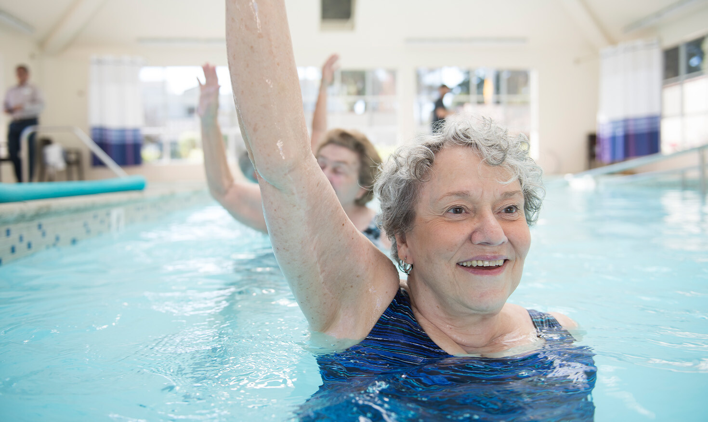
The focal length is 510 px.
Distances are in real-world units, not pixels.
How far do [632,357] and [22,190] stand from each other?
358 cm

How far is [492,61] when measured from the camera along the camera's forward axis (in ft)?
41.6

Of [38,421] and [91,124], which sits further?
[91,124]

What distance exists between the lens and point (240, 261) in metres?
3.09

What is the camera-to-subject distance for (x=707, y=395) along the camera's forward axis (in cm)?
130

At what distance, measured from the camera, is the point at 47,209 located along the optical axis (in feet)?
11.3

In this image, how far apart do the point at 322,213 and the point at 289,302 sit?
116 cm

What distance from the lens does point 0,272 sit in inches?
110

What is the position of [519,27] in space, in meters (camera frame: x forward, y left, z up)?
(11.82, -3.86, 4.27)

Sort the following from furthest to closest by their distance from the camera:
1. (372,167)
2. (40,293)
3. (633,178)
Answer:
(633,178) → (372,167) → (40,293)

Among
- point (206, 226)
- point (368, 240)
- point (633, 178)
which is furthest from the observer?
point (633, 178)

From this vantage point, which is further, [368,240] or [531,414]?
[368,240]

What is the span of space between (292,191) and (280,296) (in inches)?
53.1

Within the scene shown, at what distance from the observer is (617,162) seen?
1174 cm

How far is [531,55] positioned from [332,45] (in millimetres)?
5035

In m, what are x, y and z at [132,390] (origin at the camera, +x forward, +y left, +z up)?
(1.33, 0.58, -0.47)

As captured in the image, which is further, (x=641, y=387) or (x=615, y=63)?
(x=615, y=63)

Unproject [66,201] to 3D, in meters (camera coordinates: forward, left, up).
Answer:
(3.77, 2.13, 0.07)

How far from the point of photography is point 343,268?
1242 millimetres

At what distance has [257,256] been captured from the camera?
3.15 meters

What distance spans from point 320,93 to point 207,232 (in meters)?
2.02

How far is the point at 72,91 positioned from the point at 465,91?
9627 millimetres

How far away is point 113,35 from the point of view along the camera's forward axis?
11.8 meters
